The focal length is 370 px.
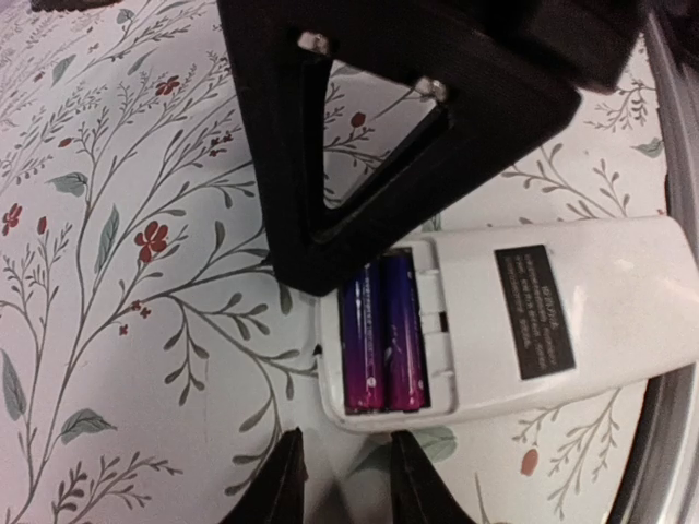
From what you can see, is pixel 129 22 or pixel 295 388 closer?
pixel 295 388

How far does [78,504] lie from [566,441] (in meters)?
0.164

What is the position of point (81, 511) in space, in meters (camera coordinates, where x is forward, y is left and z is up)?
(0.085, 0.091, -0.088)

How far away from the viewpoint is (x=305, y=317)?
0.112 meters

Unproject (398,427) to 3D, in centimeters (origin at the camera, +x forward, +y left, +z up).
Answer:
(8.9, -1.3, -4.4)

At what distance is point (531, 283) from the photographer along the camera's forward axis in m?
0.094

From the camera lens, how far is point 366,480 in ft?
0.303

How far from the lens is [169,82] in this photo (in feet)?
0.522

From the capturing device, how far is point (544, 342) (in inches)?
3.46

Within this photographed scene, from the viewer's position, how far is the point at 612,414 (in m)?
0.094

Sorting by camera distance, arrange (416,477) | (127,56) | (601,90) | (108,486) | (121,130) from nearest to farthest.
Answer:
(601,90) < (416,477) < (108,486) < (121,130) < (127,56)

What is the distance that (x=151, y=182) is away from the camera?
134mm

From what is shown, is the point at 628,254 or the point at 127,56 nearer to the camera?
the point at 628,254

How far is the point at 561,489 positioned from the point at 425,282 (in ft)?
0.264

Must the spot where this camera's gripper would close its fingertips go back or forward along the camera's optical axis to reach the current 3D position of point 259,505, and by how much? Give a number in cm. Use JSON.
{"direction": "back", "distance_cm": 3.5}

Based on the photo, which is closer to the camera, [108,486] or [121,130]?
[108,486]

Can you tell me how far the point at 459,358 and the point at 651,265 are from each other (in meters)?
0.074

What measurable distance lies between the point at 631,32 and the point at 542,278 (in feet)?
0.237

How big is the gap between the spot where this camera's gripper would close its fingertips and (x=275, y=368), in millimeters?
31

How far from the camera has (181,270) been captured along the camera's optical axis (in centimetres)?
11.9

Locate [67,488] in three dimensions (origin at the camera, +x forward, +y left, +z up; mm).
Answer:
(88, 98, -81)

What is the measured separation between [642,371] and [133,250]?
0.176 m

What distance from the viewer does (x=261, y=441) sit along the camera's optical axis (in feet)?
0.319

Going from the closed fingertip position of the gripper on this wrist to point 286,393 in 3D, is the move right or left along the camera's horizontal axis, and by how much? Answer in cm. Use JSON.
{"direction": "left", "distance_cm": 1.8}

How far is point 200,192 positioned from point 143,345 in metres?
0.059

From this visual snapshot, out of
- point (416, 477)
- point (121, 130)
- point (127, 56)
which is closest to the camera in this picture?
point (416, 477)

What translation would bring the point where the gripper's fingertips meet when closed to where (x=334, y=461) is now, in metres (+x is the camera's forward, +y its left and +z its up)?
(0.001, 0.004, -0.006)
